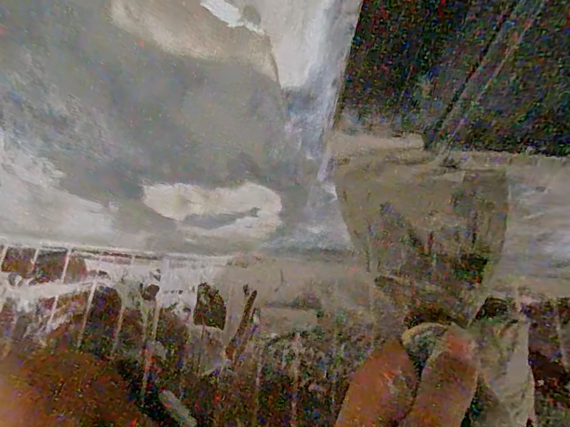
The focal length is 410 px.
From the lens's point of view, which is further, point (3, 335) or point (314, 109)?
point (3, 335)

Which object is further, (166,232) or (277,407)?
(166,232)

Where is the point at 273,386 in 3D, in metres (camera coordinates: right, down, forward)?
(-0.013, 0.176, 0.417)

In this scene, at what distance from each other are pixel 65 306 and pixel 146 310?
92 mm

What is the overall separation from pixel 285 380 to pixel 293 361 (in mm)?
20

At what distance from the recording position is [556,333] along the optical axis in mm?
457

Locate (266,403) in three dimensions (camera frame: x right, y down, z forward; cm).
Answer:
(-1.9, 19.1, 41.0)

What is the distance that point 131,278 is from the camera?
449 millimetres

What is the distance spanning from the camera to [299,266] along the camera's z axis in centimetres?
46.5

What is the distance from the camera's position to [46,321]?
1.393 feet

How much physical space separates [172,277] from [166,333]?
62mm

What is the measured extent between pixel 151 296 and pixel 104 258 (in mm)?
74

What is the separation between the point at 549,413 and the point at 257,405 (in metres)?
0.289

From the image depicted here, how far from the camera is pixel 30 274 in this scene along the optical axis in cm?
44.3

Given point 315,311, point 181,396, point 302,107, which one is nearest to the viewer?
point 302,107

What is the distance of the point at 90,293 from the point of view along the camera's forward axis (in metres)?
0.440

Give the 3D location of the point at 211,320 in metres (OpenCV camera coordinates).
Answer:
(-0.081, 0.116, 0.440)

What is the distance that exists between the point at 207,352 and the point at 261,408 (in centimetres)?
7.7

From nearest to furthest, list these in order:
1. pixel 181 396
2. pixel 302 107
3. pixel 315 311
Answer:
pixel 302 107, pixel 181 396, pixel 315 311

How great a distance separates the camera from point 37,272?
44.4cm

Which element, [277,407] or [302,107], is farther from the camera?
[277,407]

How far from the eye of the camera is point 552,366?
0.449 metres

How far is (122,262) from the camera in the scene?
45.7 centimetres
